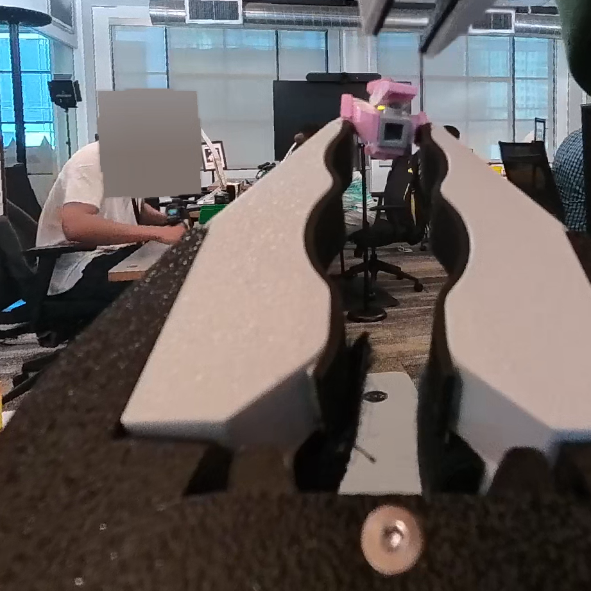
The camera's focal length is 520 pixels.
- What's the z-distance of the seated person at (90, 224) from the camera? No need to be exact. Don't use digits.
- Two hundred four centimetres
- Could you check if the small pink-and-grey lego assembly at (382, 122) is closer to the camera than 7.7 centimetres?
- No
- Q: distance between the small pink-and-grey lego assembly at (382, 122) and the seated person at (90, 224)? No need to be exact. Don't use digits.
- Two hundred seven centimetres
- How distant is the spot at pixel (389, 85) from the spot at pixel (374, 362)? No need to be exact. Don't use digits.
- Two hundred fifty-seven centimetres
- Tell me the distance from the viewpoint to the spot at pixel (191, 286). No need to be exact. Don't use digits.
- Nine centimetres
